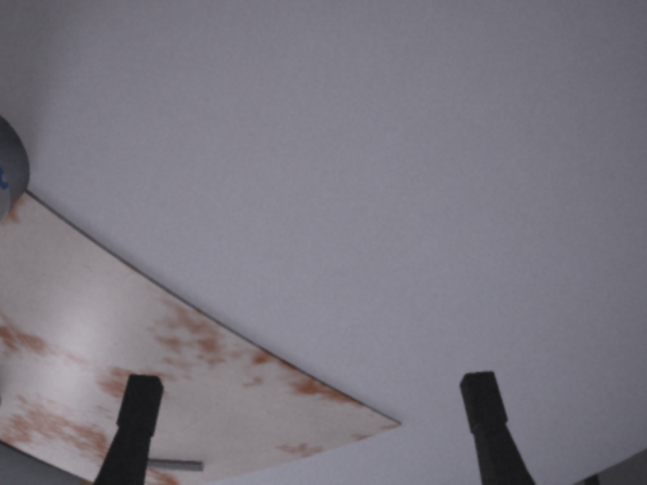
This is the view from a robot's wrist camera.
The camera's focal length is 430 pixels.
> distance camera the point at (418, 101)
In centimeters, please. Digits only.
12.1
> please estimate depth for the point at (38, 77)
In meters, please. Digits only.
0.110
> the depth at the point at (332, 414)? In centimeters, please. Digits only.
24.6
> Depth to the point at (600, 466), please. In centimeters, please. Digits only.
40.7
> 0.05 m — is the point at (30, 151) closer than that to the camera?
No
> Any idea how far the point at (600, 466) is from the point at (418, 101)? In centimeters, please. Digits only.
53.3
